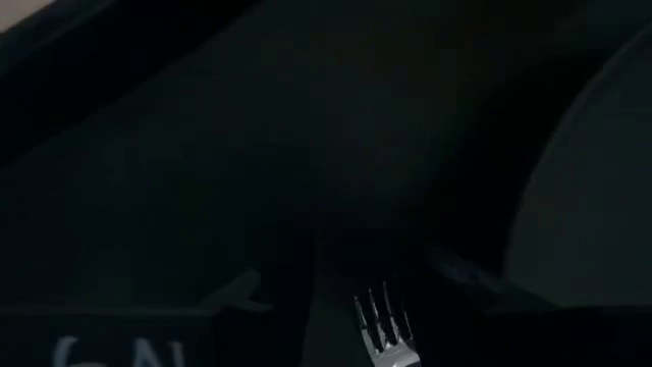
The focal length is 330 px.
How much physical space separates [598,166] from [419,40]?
9.9 centimetres

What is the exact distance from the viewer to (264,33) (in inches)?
4.68

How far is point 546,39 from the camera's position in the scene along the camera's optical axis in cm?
13.9

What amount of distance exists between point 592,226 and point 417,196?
8.5cm

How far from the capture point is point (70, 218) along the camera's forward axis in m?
0.113

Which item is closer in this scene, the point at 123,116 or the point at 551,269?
the point at 123,116

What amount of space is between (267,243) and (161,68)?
7.2cm

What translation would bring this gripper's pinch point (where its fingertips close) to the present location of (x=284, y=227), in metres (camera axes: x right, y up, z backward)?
(-0.027, 0.004, -0.016)

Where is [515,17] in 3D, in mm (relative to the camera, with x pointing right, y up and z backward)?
(78, 71, -136)

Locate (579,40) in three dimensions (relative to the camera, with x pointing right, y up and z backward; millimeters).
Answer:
(109, 64, -142)

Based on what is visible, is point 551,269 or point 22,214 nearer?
point 22,214

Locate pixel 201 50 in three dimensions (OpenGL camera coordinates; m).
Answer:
(-0.045, 0.048, -0.116)

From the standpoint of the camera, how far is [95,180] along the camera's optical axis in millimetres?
113

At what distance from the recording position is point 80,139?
111mm

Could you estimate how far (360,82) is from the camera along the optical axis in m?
0.126

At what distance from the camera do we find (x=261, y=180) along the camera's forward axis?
4.84 inches

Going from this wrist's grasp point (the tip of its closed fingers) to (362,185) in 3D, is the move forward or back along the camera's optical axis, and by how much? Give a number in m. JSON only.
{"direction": "forward", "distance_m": 0.020}

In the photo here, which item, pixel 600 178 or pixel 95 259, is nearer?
pixel 95 259

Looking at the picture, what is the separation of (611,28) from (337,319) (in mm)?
173

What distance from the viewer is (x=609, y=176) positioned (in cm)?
14.7

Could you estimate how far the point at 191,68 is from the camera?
0.116 m

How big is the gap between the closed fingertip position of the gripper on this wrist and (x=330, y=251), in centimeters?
2.3

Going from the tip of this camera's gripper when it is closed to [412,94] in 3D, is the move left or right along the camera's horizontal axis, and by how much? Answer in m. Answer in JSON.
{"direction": "right", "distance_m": 0.023}

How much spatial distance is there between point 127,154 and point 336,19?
90 mm

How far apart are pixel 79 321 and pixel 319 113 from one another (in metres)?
0.102
